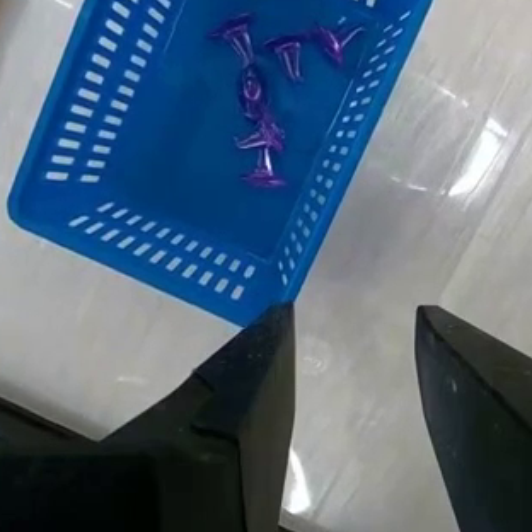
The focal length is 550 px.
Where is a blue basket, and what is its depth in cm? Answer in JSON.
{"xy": [133, 193], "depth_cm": 25.4}
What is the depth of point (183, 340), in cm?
26.9
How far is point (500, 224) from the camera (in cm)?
25.9
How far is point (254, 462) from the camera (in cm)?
6.5
